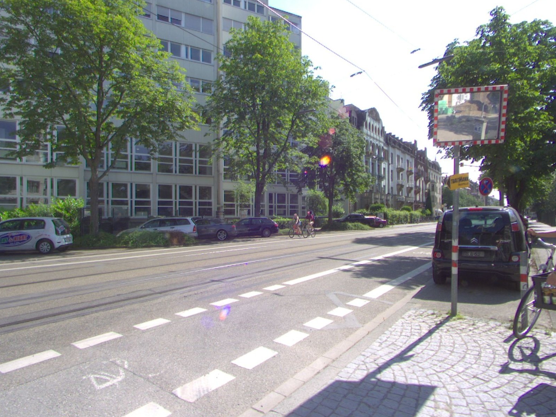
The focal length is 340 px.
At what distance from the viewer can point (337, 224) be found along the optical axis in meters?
38.0

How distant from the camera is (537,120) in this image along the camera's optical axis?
12.9m

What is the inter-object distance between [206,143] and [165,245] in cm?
1717

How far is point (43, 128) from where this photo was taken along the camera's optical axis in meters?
15.1

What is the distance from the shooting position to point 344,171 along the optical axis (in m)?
37.3

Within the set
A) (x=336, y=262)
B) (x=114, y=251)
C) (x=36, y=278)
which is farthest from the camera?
(x=114, y=251)

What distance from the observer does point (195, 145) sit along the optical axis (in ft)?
103

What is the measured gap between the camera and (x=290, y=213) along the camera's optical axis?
43768 millimetres

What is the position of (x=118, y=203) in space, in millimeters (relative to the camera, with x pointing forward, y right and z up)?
(30710, -14335, 434)

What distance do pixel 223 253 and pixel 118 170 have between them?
19.6 meters

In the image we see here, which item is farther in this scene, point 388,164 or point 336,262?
point 388,164

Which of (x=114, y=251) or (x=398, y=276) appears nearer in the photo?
(x=398, y=276)

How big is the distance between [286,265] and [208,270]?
2.31 meters

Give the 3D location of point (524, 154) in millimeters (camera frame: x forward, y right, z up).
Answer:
(13135, 9290, 1971)

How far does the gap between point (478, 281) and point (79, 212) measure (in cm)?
2112

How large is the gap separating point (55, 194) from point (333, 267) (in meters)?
23.5

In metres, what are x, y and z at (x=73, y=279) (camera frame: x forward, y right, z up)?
(7.51, -4.52, -1.50)

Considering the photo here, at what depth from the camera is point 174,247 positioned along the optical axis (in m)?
16.5

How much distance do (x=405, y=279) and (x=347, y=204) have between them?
157 feet

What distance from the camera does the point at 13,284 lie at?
22.9ft

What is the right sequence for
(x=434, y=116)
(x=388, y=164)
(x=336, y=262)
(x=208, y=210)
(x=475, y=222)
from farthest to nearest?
(x=388, y=164) > (x=208, y=210) > (x=336, y=262) > (x=475, y=222) > (x=434, y=116)

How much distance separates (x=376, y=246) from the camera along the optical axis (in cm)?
1639

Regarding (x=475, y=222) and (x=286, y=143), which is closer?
(x=475, y=222)
